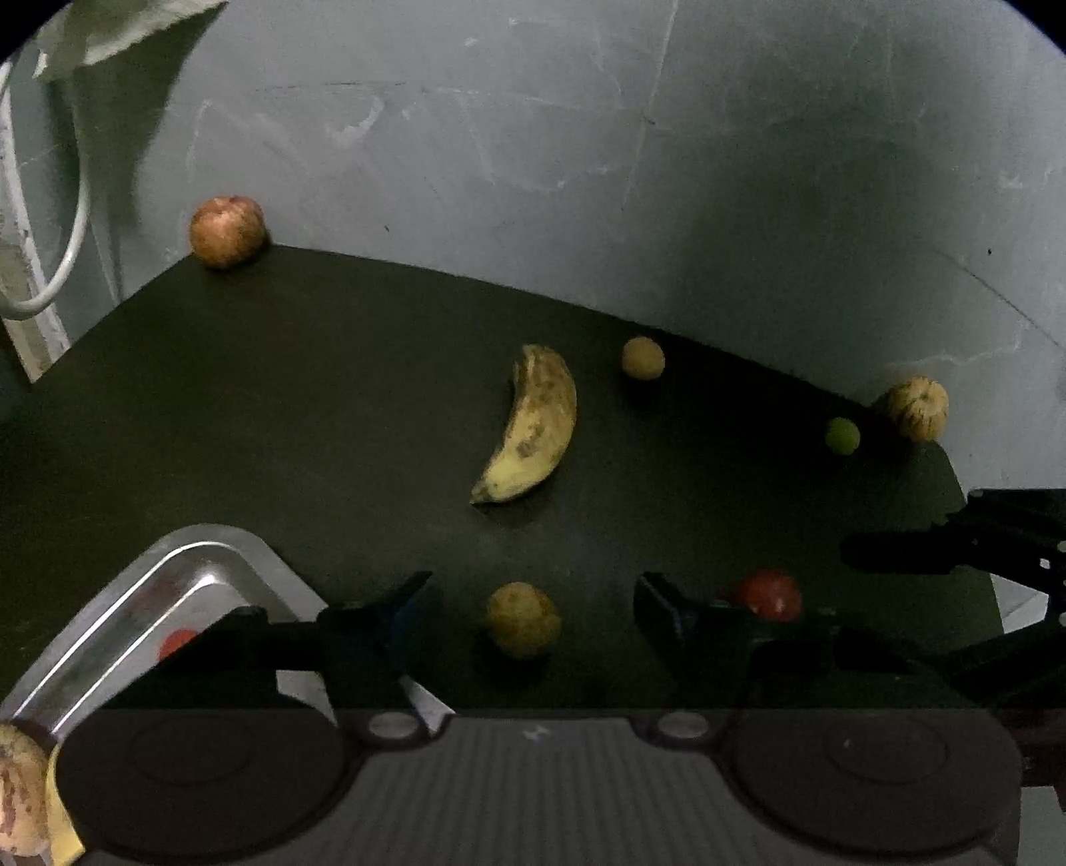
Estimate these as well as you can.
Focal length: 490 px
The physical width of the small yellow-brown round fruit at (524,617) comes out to 2.4 centimetres.
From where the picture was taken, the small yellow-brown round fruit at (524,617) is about 15.9 centimetres away.
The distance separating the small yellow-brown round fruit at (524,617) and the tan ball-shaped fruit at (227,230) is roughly 35.1 centimetres.
